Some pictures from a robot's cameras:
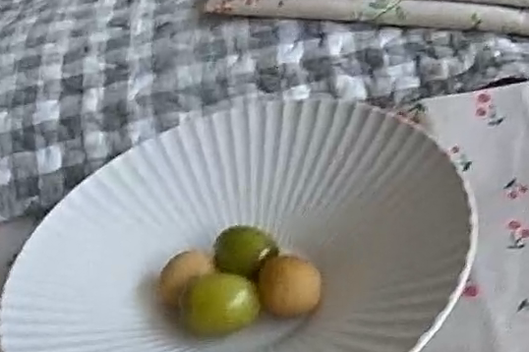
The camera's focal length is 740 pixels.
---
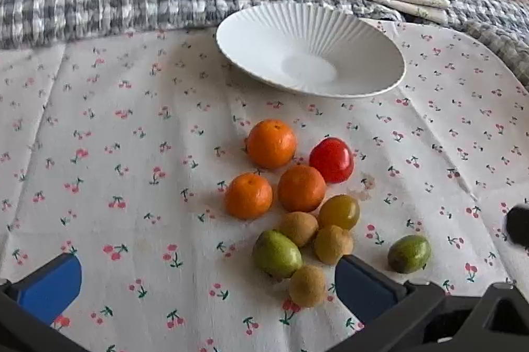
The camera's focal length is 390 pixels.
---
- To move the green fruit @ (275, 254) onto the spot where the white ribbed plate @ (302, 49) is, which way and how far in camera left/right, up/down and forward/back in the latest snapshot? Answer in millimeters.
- Right: 73 mm, up: 204 mm, forward: 214 mm
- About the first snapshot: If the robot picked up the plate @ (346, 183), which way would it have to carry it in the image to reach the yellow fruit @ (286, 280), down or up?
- Down
